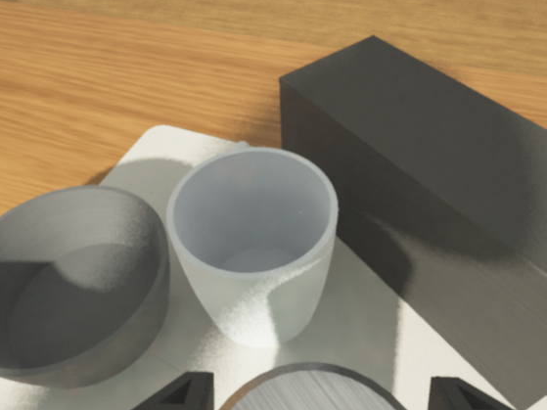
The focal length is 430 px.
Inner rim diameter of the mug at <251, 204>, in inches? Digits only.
3

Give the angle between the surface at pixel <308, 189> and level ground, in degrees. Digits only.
89

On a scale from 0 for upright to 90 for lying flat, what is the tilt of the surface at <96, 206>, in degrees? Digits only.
11

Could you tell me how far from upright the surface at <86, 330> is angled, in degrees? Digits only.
90

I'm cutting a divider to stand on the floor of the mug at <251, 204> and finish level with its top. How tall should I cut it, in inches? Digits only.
3

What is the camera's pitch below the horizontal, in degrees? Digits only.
50

